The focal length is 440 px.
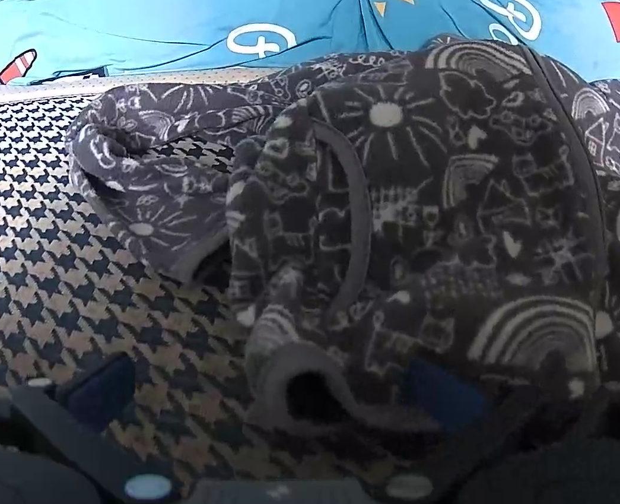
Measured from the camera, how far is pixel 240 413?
17.7 centimetres

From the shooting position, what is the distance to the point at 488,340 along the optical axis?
0.507 ft

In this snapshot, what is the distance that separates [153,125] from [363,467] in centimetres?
29.3

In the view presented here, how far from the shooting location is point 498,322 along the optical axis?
156 millimetres

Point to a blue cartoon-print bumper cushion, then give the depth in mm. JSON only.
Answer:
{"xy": [210, 10], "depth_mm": 441}

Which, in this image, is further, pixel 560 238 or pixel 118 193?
pixel 118 193

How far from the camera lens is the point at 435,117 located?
21.4 centimetres

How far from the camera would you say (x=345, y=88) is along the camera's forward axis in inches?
8.93

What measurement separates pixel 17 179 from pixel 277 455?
0.31 m

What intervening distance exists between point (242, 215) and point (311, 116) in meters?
0.06

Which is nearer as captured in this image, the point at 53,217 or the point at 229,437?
the point at 229,437

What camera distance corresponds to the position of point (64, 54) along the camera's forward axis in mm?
458

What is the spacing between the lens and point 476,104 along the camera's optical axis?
8.72 inches

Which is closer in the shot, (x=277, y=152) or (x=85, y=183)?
(x=277, y=152)

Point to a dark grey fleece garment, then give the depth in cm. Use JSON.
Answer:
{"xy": [477, 212], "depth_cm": 20.4}

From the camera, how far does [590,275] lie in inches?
6.79

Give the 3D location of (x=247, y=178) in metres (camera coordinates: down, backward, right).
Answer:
(-0.037, -0.218, -0.031)

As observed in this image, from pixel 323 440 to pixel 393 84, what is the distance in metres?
0.18

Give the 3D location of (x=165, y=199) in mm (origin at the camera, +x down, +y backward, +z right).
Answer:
(-34, -277, -94)

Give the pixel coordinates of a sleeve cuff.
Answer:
(311,384)
